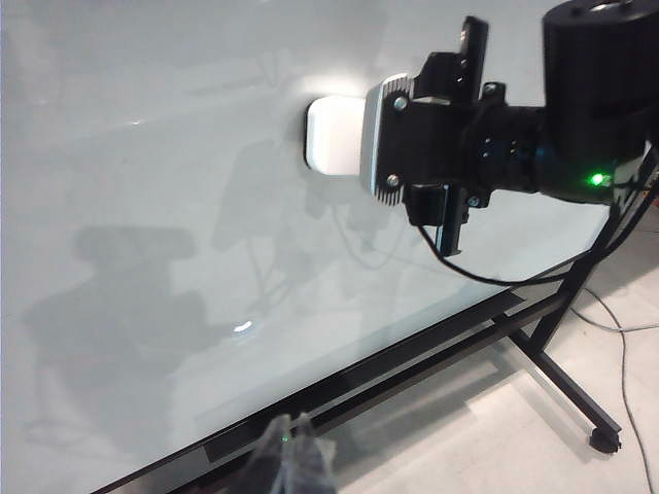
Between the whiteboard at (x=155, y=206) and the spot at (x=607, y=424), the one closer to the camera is the whiteboard at (x=155, y=206).
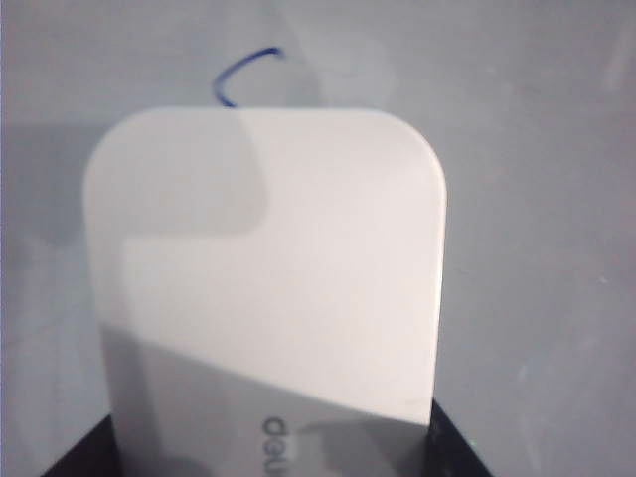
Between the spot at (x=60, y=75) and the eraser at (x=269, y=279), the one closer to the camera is the eraser at (x=269, y=279).
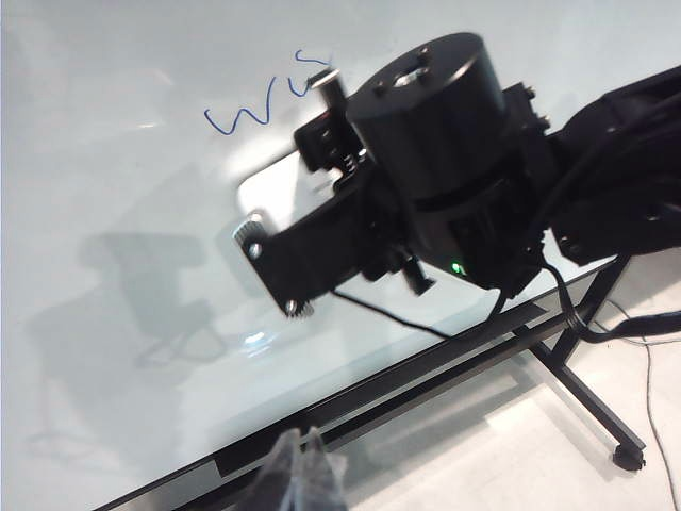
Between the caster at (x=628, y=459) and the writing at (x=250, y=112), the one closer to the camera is the writing.
